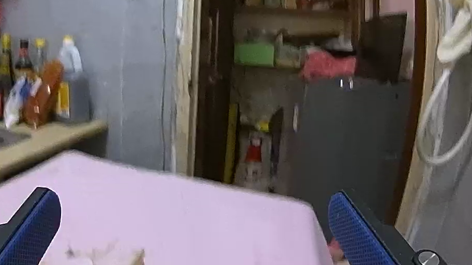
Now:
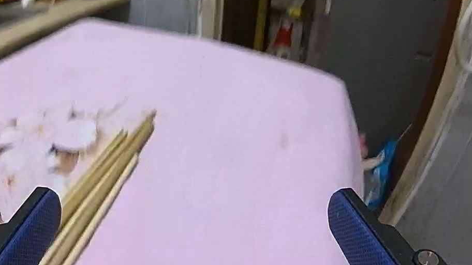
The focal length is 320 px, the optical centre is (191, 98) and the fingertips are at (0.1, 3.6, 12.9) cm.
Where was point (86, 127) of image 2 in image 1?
out of view
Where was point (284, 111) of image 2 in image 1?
[258, 241]
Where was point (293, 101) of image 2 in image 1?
[265, 231]
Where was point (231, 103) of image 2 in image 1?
[210, 240]
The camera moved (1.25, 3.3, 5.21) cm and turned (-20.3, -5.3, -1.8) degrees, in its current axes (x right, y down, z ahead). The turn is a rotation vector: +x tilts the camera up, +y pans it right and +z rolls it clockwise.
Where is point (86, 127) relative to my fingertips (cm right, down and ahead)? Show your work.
In image 1: out of view, so can't triangulate
Estimated depth ≈ 29.6 cm
Right of the camera ≈ -10.1 cm
Down from the camera ≈ 2.8 cm
From the fingertips = (right, down, depth) − fingertips = (-10.1, 2.8, 29.6) − (0.1, 3.6, 12.9) = (-10.2, -0.8, 16.7) cm
Is that point where the fingertips would close? no
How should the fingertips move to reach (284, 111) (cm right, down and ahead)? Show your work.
In image 1: (258, 241)
Lens distortion: too large to triangulate
Estimated depth ≈ 33.5 cm
Right of the camera ≈ 10.1 cm
Down from the camera ≈ 1.5 cm
From the fingertips = (right, down, depth) − fingertips = (10.1, 1.5, 33.5) − (0.1, 3.6, 12.9) = (10.0, -2.1, 20.6) cm
Is that point where the fingertips would close? no
